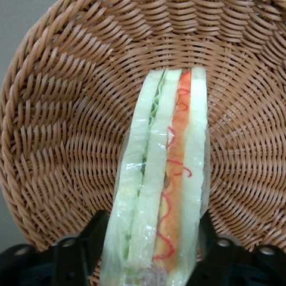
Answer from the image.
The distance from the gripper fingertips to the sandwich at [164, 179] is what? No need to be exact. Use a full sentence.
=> The sandwich at [164, 179] is located 0.05m from the end effector's fingertips.
